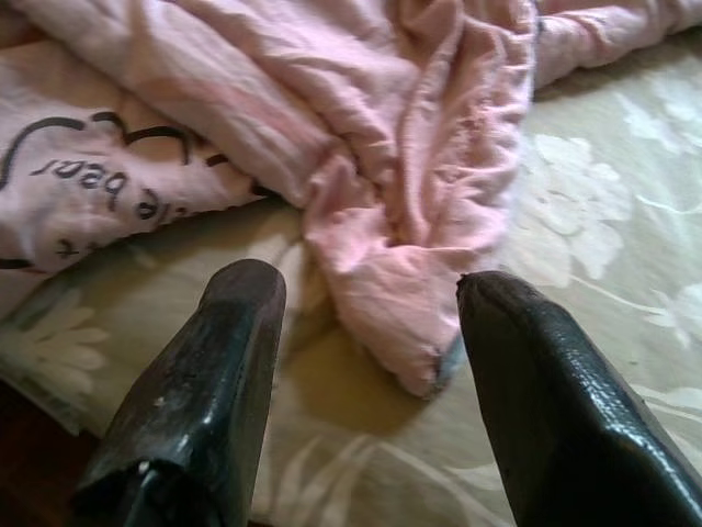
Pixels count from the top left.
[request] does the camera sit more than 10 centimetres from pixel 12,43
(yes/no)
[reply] yes
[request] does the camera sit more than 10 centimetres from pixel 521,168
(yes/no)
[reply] yes
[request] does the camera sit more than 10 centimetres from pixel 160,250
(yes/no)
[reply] yes
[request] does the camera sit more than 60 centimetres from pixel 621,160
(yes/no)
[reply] no
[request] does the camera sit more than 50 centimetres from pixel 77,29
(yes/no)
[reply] no
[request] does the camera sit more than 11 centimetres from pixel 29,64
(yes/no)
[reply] yes
